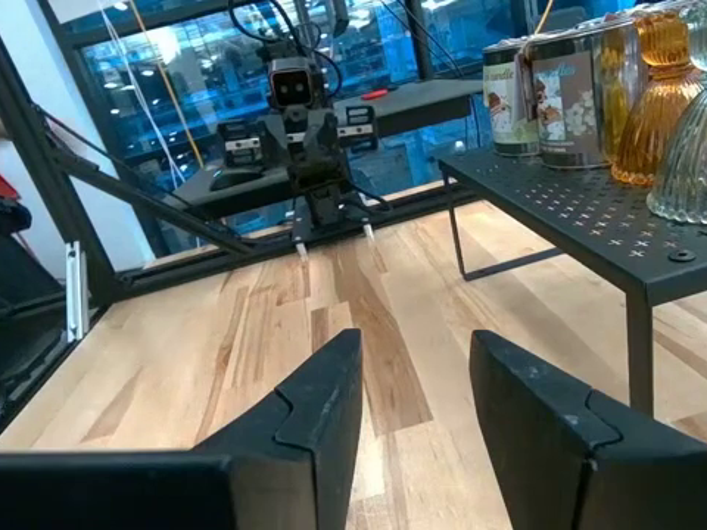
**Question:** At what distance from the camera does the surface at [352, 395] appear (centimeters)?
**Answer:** That's 8.6 cm.

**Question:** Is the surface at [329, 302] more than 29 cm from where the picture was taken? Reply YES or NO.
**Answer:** YES

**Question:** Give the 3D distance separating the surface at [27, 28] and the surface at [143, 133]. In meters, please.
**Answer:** Roughly 0.813 m.

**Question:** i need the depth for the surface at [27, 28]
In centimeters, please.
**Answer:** Its depth is about 285.6 cm.

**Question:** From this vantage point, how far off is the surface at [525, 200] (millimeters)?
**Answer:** About 294 mm from the camera.

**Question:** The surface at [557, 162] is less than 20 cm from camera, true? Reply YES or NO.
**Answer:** NO

